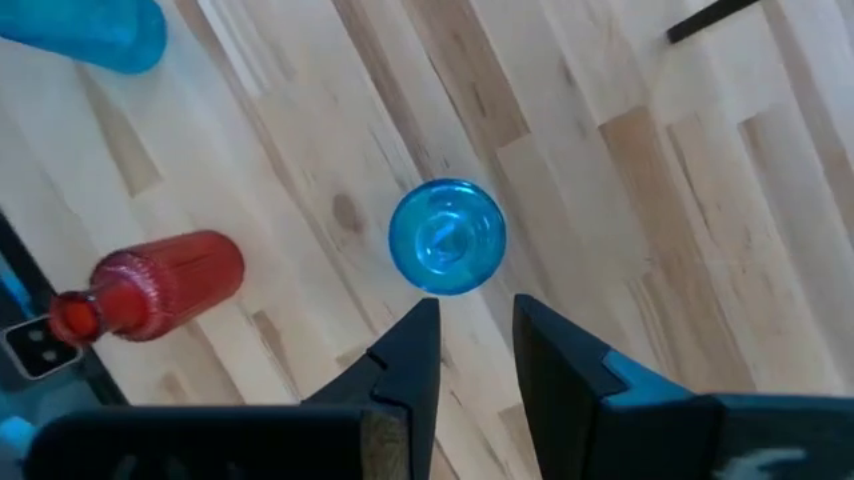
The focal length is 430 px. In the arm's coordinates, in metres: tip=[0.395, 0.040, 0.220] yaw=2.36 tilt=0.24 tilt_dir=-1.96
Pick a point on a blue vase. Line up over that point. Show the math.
Blue vase: pixel (449, 236)
Spot straight below the gripper: (477, 239)
Error right in the picture ~ -0.016 m
Error up in the picture ~ 0.001 m
Picture right, in the arm's axes = (cos(yaw), sin(yaw)) = (cos(2.36), sin(2.36)) = (-0.710, 0.704)
Picture up, in the arm's axes = (-sin(yaw), cos(yaw)) = (-0.704, -0.710)
Move = error right * picture right + error up * picture up = -0.016 * (-0.710, 0.704) + 0.001 * (-0.704, -0.710) = (0.011, -0.012) m
Target = tip + move = (0.395, 0.040) + (0.011, -0.012) = (0.406, 0.028) m
Length of the move = sqrt(0.011**2 + (-0.012)**2) = 0.016 m
Already lined up (within 0.02 m)? 0.016 < 0.02, so yes
